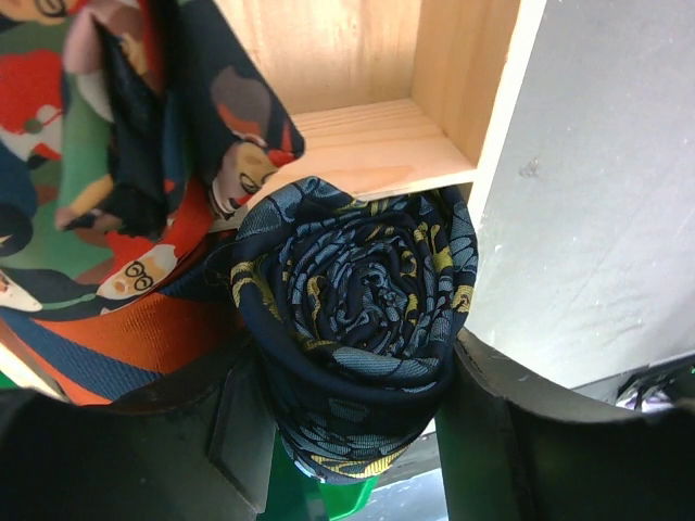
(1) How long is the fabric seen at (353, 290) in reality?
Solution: 7.8 centimetres
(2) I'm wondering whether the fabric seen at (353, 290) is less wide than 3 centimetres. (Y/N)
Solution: N
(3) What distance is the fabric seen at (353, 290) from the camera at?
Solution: 11.0 centimetres
